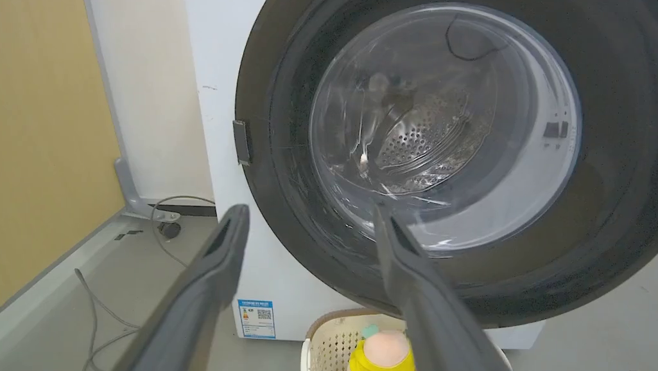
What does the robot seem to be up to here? Probably doing laundry at a washing machine.
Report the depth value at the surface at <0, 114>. 635mm
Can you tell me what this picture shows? Two dark gripper fingers reach toward a white front-loading washing machine with a round clear door, with a light-coloured basket holding something yellow and pink below it.
